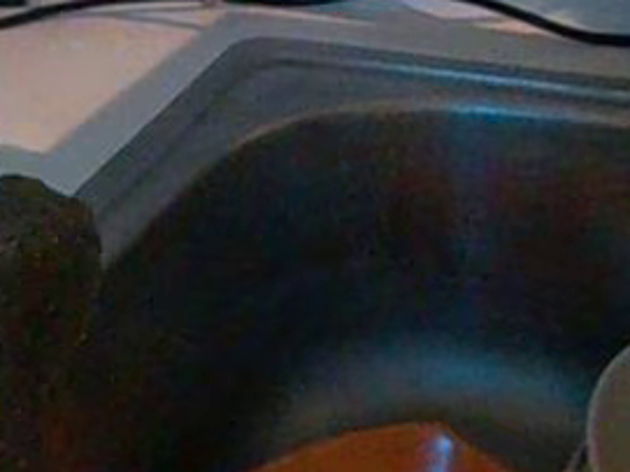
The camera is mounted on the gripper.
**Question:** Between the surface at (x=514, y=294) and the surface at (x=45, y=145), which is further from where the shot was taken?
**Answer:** The surface at (x=514, y=294).

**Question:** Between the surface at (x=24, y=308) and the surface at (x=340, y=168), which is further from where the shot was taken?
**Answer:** The surface at (x=340, y=168).

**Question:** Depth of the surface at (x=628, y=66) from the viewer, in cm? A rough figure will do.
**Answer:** Approximately 46cm.

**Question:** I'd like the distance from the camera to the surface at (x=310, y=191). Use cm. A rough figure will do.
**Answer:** Approximately 45cm.

